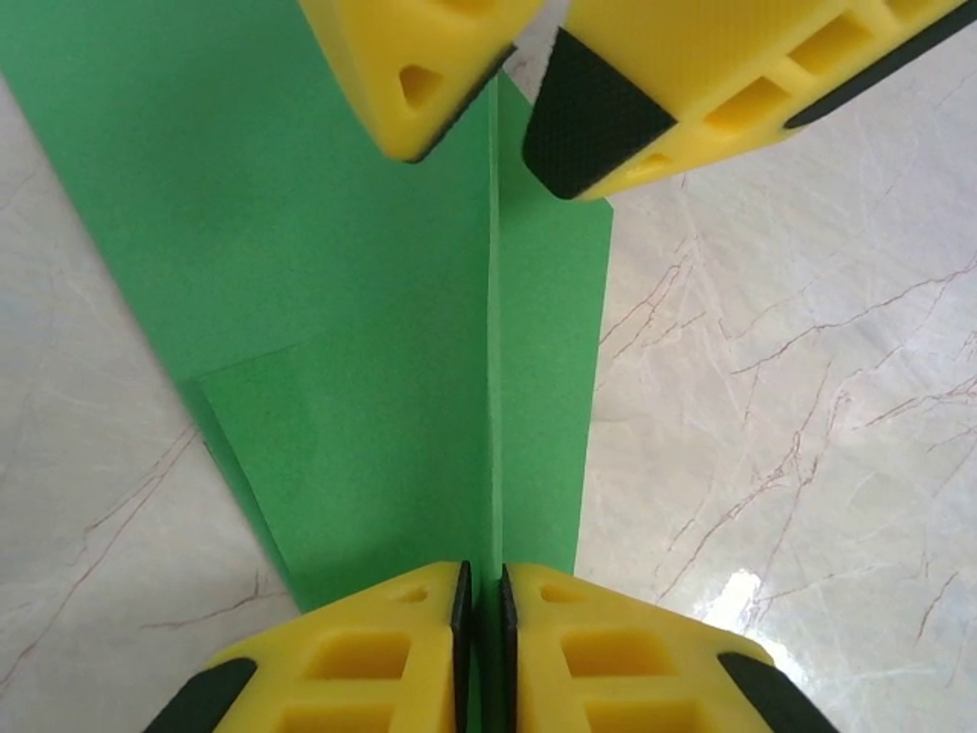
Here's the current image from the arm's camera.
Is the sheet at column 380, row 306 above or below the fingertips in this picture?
above
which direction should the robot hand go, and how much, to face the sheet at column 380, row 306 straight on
0.019 m left, 0.033 m up
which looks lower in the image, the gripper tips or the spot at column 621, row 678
the spot at column 621, row 678
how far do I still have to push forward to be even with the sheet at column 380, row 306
0.040 m
